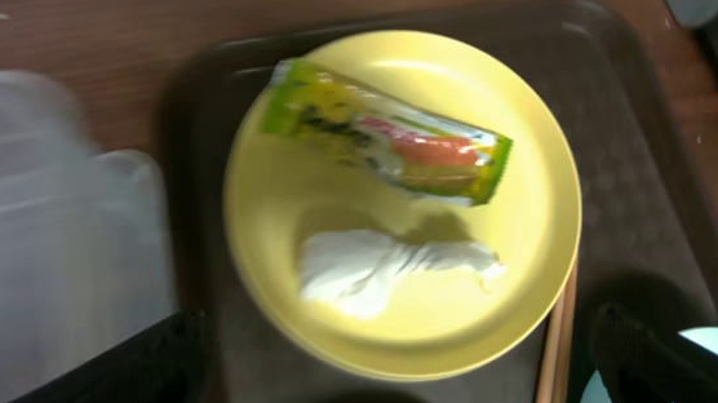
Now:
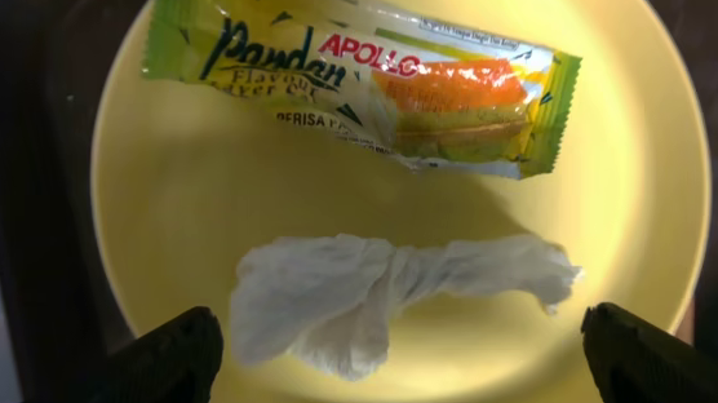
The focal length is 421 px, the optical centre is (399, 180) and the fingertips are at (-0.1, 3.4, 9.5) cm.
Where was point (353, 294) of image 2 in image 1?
[369, 266]
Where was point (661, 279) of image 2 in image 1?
[552, 273]
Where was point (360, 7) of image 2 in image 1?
[386, 103]
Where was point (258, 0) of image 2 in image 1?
[327, 94]
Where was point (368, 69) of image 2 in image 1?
[386, 137]
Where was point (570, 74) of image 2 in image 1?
[506, 149]
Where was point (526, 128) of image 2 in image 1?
[477, 179]
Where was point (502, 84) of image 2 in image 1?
[465, 152]
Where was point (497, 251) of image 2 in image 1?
[453, 245]
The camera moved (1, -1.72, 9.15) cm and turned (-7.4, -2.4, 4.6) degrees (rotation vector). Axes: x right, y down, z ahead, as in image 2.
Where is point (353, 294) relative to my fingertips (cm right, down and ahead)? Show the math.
In image 1: (369, 266)
Lens distortion: small
Corrected for the turn = (369, 266) rotated by (7.4, 2.4, -4.6) degrees = (392, 212)
Shift in y = 212 - 294 = -82 px
Pixels from centre = 212 - 180 = 32 px
Depth = (focal length · move down - pixels from centre · move ahead) / shift = (421 · (-1.72) - 32 · 9.15) / (-82) = (-724.12 - 292.8) / (-82) = -1016.92 / (-82) = 12.4 cm
Right of the camera = (x - centre x) · depth / focal length = (353 - 399) · 12.4 / 421 = -1.4 cm
Down from the camera = (y - centre y) · depth / focal length = (294 - 180) · 12.4 / 421 = 3.4 cm
Offset = (right, down, depth) - fingertips = (-1.4, 3.4, 12.4) - (-0.1, 3.4, 9.5) = (-1.3, 0.0, 2.9) cm
Between the fingers? no
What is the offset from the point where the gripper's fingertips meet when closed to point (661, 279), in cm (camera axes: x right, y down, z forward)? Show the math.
In image 1: (552, 273)
Lens distortion: small
Corrected for the turn = (552, 273) rotated by (7.4, 2.4, -4.6) degrees = (574, 205)
Shift in x = 574 - 661 = -87 px
Pixels from centre = 574 - 399 = 175 px
Depth = (focal length · move right - pixels from centre · move ahead) / shift = (421 · 1 - 175 · 9.15) / (-87) = (421 - 1601.25) / (-87) = -1180.25 / (-87) = 13.6 cm
Right of the camera ≈ 8.6 cm
Down from the camera ≈ 3.3 cm
Offset = (right, down, depth) - fingertips = (8.6, 3.3, 13.6) - (-0.1, 3.4, 9.5) = (8.7, -0.1, 4.1) cm
Between the fingers? no
